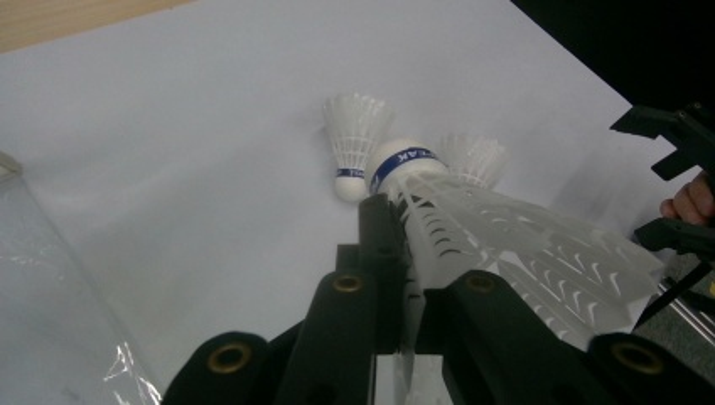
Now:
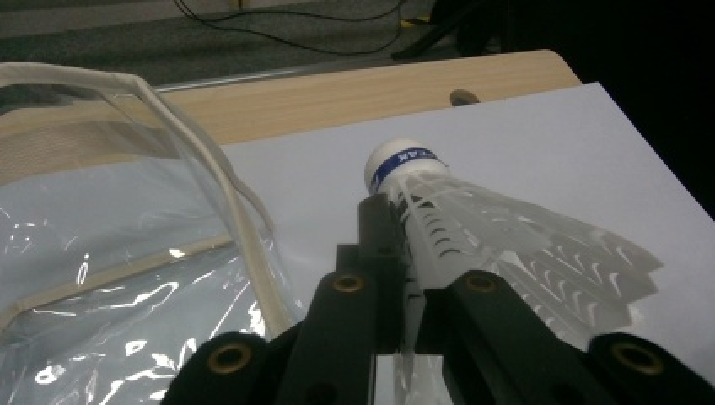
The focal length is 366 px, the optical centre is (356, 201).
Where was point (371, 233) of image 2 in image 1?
on the gripper
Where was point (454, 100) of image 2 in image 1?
out of view
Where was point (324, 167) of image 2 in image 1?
[94, 79]
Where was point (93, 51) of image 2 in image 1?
out of view
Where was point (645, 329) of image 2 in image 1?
[520, 170]
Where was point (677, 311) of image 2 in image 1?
[548, 144]
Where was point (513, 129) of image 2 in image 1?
out of view
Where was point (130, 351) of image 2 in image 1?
out of view
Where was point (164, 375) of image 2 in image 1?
out of view
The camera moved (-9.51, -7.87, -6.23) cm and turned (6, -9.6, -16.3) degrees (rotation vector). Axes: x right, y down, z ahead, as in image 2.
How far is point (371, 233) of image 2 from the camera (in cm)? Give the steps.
Match in image 1: it moves with the camera, so can't triangulate
Depth ≈ 9.2 cm
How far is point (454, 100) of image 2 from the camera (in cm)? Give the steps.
Match in image 1: out of view, so can't triangulate
Depth ≈ 52.9 cm
